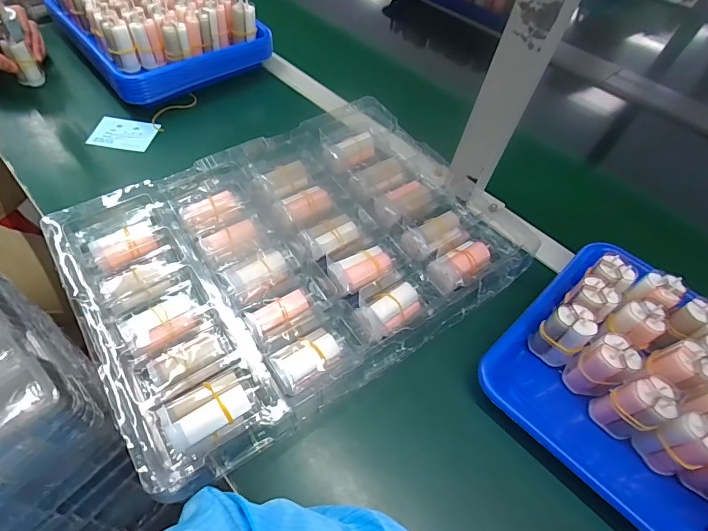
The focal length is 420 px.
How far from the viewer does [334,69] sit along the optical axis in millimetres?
2073

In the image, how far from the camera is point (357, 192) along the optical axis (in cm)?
48.7

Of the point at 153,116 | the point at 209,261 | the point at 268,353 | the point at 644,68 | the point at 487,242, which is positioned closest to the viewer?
the point at 268,353

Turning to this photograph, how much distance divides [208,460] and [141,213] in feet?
0.847

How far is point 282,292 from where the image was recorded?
1.303ft

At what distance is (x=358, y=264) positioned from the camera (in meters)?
0.429

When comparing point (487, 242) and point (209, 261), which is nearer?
point (209, 261)

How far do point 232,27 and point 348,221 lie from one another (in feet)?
1.302

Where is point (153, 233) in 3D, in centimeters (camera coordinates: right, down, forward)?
(-21.1, -3.4, 42.3)

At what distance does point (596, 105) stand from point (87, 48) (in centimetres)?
127.6

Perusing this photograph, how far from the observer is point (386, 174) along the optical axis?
1.691 ft

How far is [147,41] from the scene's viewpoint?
22.25 inches

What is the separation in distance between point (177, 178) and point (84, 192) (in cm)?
15.8

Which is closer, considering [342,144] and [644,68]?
[342,144]

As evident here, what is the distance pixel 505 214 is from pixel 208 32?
19.26 inches

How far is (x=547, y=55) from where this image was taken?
1.286 feet

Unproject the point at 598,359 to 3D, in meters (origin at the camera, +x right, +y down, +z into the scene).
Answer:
(0.201, 0.078, 0.365)

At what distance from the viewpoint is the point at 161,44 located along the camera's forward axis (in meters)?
0.573

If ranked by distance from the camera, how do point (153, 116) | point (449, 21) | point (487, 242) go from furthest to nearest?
1. point (449, 21)
2. point (153, 116)
3. point (487, 242)

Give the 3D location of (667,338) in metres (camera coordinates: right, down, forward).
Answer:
(0.296, 0.069, 0.422)

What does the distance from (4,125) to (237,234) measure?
0.405 m

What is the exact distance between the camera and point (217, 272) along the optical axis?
403 mm

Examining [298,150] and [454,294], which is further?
[298,150]
